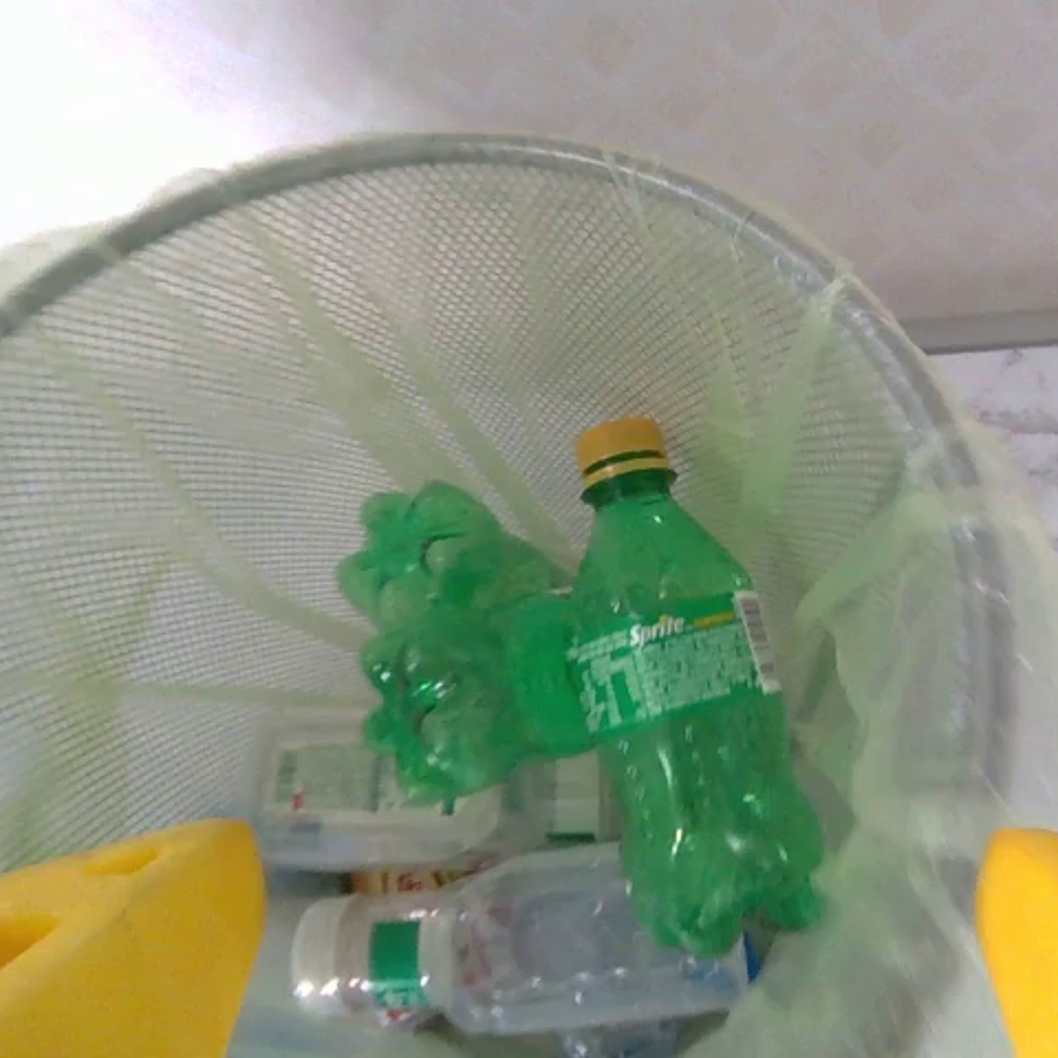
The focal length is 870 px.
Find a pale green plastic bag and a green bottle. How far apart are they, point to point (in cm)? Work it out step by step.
Pale green plastic bag: at (153, 441), depth: about 26.0 cm
Green bottle: at (671, 671), depth: about 24.7 cm
Offset in the image plane: about 16.9 cm
Depth offset = 26.0 - 24.7 = 1.3 cm
Straight-line distance = sqrt(offset in the image plane^2 + depth offset^2) = sqrt(16.9^2 + 1.3^2) = 16.9 cm
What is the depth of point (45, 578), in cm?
24.8
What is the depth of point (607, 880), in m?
0.302
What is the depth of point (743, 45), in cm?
38.1
